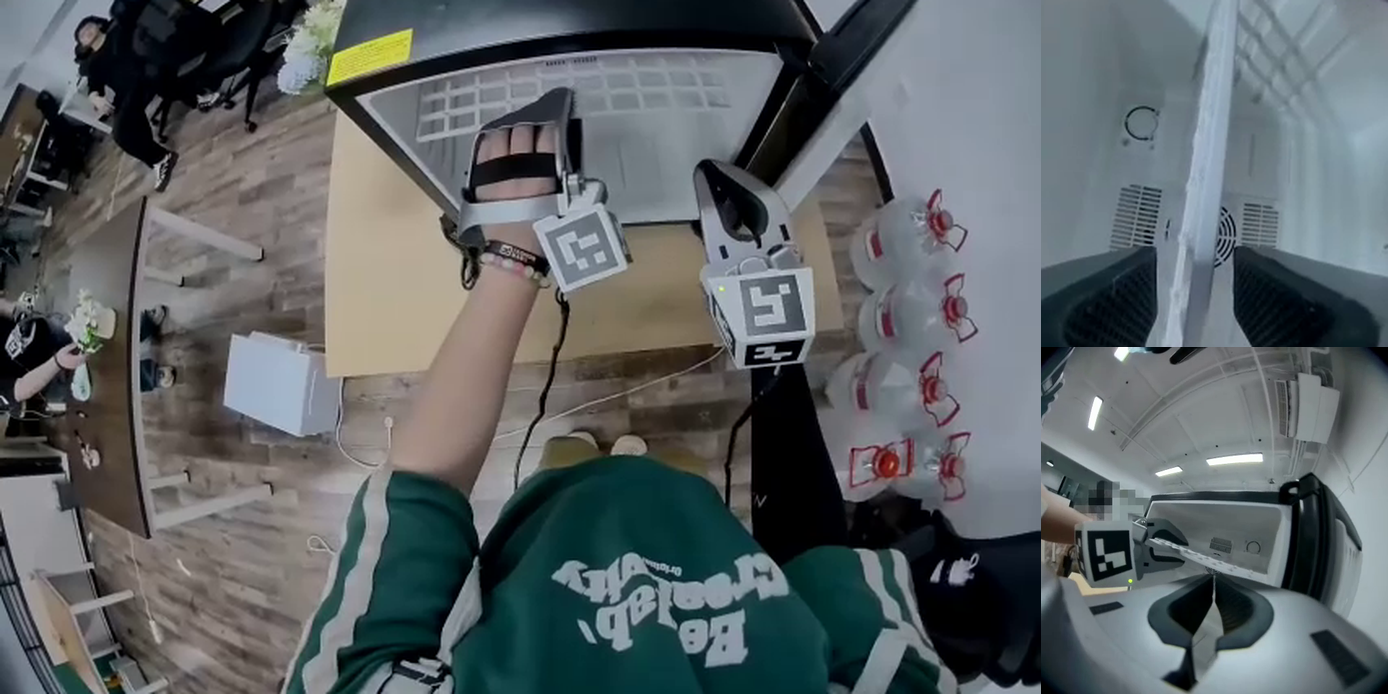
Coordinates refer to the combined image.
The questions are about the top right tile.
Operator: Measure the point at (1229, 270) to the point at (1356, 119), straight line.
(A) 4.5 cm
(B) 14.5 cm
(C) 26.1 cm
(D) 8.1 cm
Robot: (C)
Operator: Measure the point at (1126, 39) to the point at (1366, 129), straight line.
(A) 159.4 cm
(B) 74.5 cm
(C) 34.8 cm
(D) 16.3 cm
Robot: (C)
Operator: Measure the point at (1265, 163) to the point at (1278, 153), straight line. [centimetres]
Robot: 2.4 cm
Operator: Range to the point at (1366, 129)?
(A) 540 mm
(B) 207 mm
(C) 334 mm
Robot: (C)
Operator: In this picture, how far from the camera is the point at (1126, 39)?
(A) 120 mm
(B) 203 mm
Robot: (B)
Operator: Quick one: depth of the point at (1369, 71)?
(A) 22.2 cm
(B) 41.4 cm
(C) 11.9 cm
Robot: (A)
